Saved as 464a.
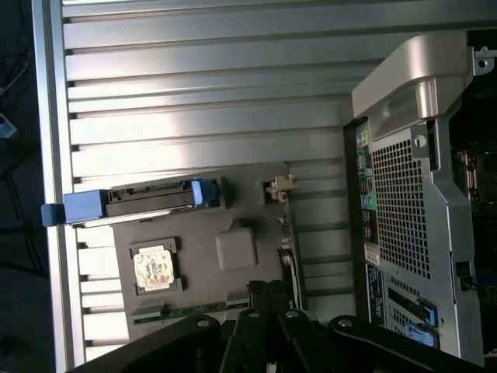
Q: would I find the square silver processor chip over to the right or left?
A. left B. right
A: A.
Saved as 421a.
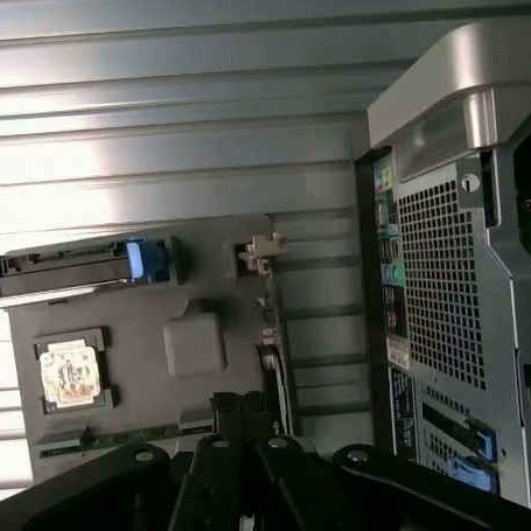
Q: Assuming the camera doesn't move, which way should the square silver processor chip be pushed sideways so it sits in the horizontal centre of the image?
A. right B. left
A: A.
